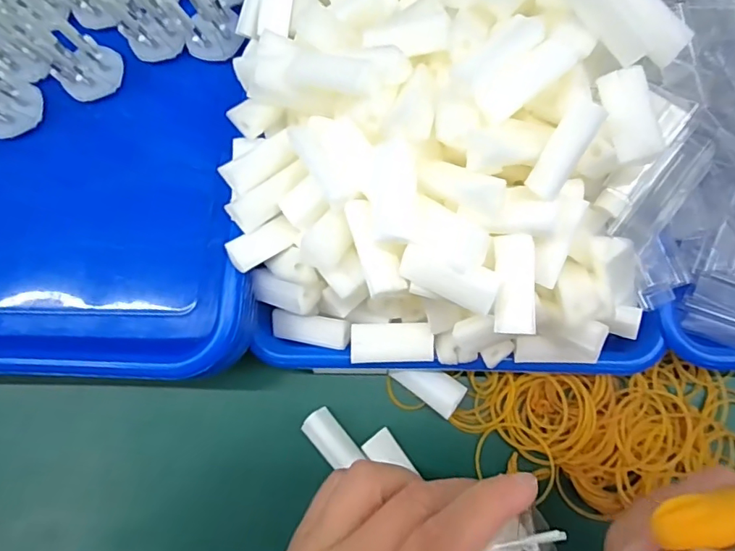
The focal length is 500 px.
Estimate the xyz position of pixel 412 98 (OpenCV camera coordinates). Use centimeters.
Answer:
(2.2, -8.3, 22.4)

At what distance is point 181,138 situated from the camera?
38.3 cm

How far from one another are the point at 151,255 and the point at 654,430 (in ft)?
1.210

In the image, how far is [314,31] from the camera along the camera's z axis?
250 millimetres

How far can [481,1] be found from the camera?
21.8 centimetres

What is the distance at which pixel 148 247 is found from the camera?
0.406m

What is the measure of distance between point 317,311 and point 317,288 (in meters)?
0.032

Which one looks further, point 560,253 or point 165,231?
point 165,231

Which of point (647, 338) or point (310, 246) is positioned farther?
point (647, 338)

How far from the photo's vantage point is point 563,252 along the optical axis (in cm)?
22.6

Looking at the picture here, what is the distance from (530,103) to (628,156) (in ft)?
0.180

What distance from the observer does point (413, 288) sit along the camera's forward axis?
9.17 inches

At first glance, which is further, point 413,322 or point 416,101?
point 413,322

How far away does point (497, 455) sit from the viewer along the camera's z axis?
0.290 metres

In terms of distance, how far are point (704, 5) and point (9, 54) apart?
42.1 cm

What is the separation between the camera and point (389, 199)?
0.221 metres

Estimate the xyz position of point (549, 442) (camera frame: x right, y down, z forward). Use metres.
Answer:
(0.104, 0.094, 0.278)

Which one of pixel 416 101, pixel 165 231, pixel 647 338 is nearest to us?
pixel 416 101

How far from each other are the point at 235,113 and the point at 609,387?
25.4 cm

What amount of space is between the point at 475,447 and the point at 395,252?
5.59 inches

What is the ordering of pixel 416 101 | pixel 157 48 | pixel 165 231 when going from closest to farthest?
pixel 416 101
pixel 157 48
pixel 165 231

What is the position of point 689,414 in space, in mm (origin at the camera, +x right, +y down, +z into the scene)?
(186, 80, 271)

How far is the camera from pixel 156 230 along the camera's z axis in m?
0.407
